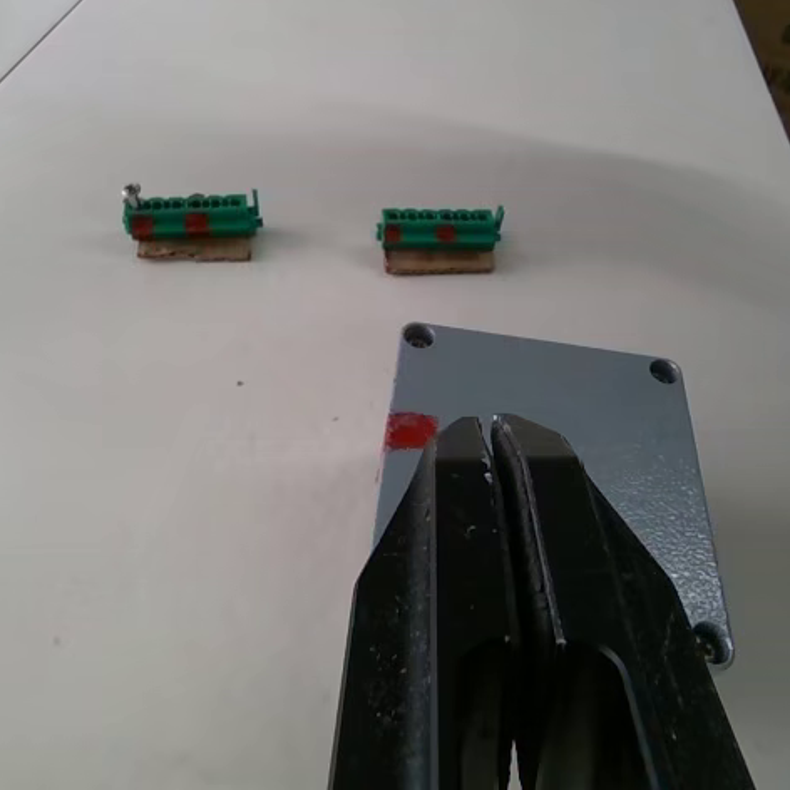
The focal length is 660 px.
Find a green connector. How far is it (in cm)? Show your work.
Location: (474, 230)
Edges: (377, 228), (499, 228)
Apparent size = 499 - 377 = 122 px
Real size: about 4.7 cm
Distance = focal length * real size / apparent size = 660 * 4.7 / 122 = 25.4 cm
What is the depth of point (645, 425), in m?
0.15
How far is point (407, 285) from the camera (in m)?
0.26
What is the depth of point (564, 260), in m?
0.27
